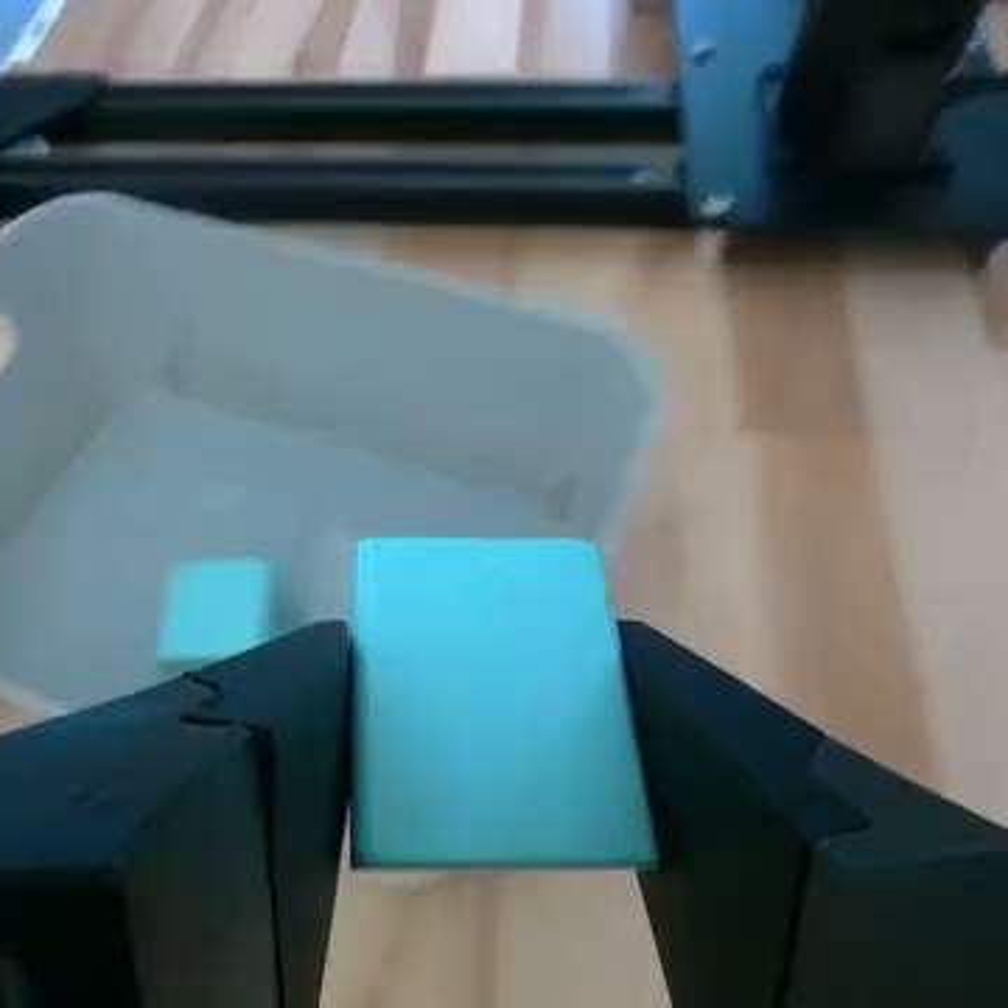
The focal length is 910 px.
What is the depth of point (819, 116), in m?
0.328
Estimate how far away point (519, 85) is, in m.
0.391
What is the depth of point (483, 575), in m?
0.105
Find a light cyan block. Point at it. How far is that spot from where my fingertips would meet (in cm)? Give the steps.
Where the fingertips would meet: pixel (474, 673), depth: about 11.0 cm
Light cyan block: pixel (494, 701), depth: about 9.5 cm
Forward = object depth - fingertip depth = 9.5 - 11.0 = -1.5 cm
Right of the fingertips: about 0.1 cm
Down from the fingertips: about 0.1 cm
Distance = sqrt(forward^2 + right^2 + down^2) = sqrt((-1.5)^2 + 0.1^2 + 0.1^2) = 1.5 cm
